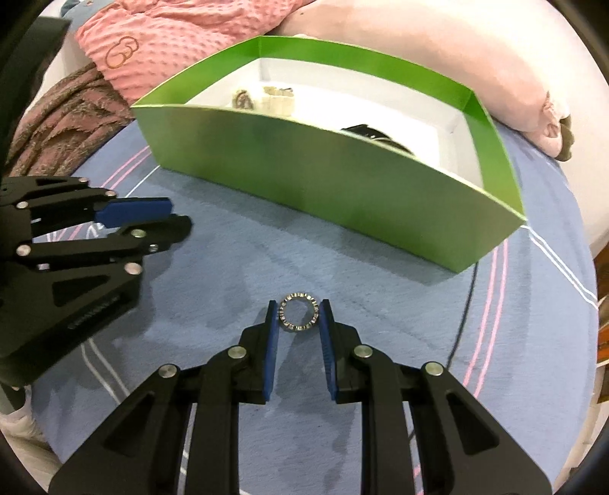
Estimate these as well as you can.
nearer item, the spot at pixel (233, 261) vs the spot at pixel (207, 408): the spot at pixel (207, 408)
nearer item, the spot at pixel (424, 336) vs the spot at pixel (407, 178): the spot at pixel (407, 178)
nearer item, the spot at pixel (106, 218) vs the spot at pixel (305, 106): the spot at pixel (106, 218)
measured depth of the spot at pixel (136, 265): 0.079 meters
